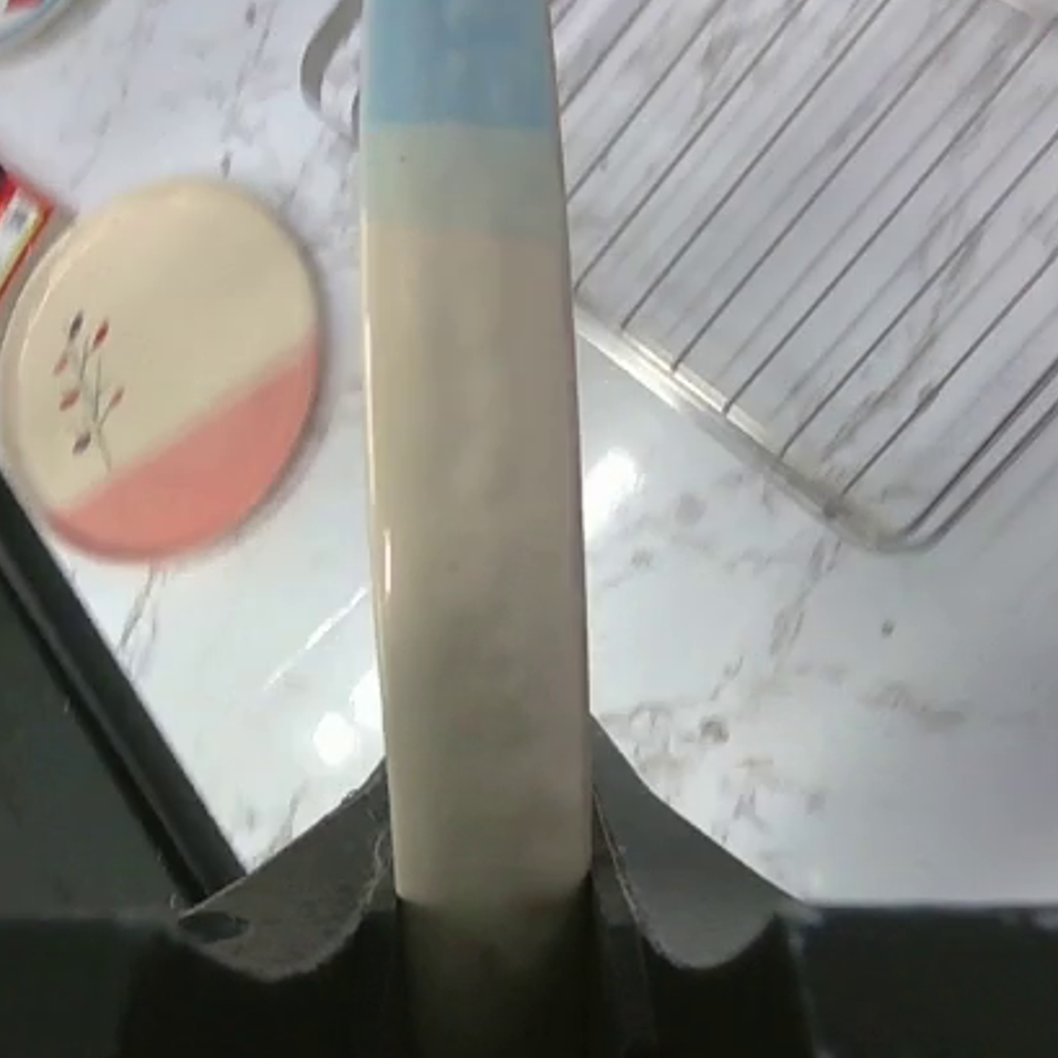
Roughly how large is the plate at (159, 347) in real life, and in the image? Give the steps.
True size ≈ 21.2 cm
Edge pixels: (160, 184), (160, 557)
Apparent size = 557 - 184 = 373 px
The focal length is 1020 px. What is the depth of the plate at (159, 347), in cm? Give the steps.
Depth = focal length × true size / apparent size = 1020 × 21.2 / 373 = 58.0 cm
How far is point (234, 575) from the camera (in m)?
0.526
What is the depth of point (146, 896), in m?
0.521
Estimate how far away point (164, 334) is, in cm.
55.4
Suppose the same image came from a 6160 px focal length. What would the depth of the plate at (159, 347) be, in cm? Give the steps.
Depth = focal length × true size / apparent size = 6160 × 21.2 / 373 = 350.1 cm
